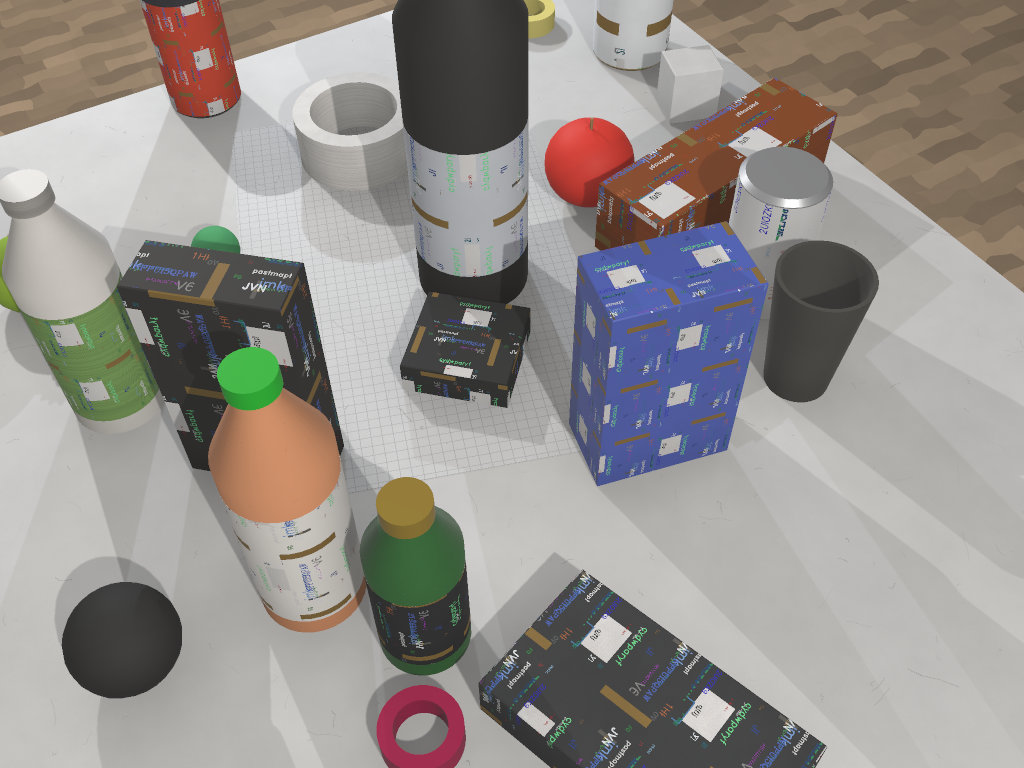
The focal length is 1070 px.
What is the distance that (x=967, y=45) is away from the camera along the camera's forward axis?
7.935 ft

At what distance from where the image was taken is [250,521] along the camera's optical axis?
570mm

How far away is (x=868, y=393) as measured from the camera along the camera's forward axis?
784 mm

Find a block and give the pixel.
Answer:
(689, 84)

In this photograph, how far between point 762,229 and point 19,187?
19.14 inches

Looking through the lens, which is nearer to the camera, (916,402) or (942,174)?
(916,402)

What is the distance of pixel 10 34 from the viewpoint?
8.141ft

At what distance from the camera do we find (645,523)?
2.347ft

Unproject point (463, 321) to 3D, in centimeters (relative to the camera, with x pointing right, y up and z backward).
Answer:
(-3.6, 4.6, -79.5)

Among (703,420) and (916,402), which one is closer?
(703,420)

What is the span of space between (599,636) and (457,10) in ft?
1.260

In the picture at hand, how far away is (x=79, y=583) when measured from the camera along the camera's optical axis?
69.1 centimetres

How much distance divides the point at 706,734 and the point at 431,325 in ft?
1.165

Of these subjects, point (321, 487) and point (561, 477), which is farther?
point (561, 477)

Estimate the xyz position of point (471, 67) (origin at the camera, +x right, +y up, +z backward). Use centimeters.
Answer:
(-2.5, 19.8, -66.7)

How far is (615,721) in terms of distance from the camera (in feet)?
1.934

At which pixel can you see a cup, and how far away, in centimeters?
(809, 328), 70.9 centimeters

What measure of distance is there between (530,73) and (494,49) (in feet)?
1.282

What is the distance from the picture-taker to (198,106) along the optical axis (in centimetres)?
98.6
